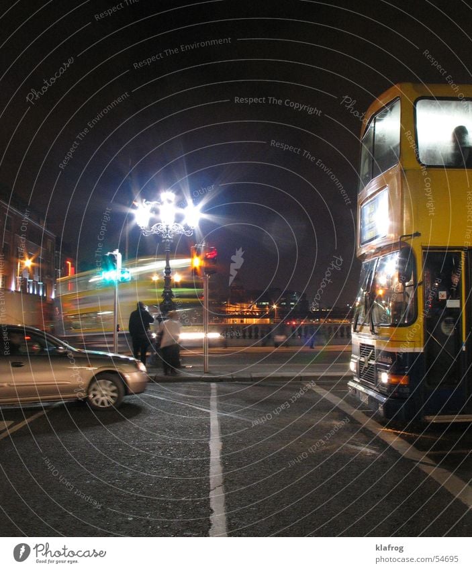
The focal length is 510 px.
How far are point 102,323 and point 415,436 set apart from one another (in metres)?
24.9

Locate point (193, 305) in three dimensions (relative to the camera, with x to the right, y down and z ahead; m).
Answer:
(-2.53, 1.20, 30.17)

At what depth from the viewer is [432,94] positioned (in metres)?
7.67

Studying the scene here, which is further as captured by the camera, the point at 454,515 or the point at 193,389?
the point at 193,389

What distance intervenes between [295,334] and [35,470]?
2163 cm

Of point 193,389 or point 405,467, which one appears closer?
point 405,467

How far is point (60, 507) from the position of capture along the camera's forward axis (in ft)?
15.0

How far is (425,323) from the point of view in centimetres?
727

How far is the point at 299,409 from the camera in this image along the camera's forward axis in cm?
951

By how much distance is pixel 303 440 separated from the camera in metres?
7.12

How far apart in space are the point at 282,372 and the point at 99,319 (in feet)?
59.4

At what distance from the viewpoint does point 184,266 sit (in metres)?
27.7

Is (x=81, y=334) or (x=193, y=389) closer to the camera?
(x=193, y=389)

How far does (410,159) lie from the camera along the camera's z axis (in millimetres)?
7344

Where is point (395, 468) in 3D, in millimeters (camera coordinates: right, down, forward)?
(1808, 2082, 5719)

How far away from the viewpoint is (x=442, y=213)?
7.24 meters

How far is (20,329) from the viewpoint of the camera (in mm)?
9312

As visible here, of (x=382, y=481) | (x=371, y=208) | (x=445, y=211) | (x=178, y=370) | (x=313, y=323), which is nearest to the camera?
(x=382, y=481)

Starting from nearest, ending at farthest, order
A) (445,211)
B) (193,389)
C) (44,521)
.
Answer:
(44,521)
(445,211)
(193,389)

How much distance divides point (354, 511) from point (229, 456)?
86.8 inches

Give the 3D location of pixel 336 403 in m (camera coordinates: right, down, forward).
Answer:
(2.01, 2.36, 10.09)

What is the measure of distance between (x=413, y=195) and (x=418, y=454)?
353 cm

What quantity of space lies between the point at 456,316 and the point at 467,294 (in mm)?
363
